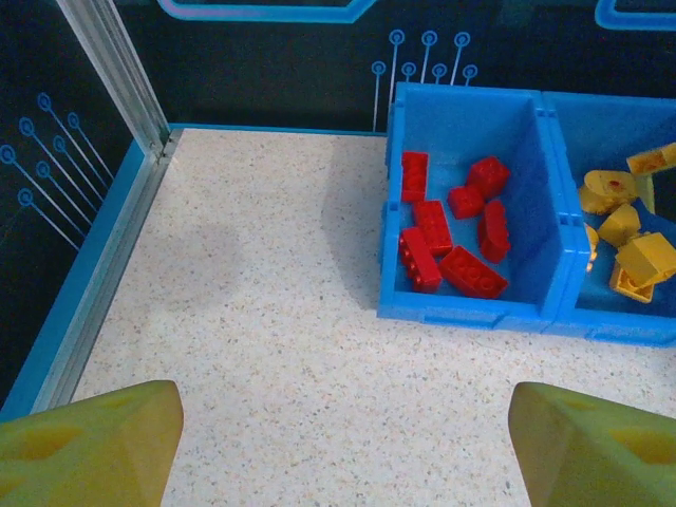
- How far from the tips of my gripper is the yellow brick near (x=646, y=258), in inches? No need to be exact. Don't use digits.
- sixteen inches
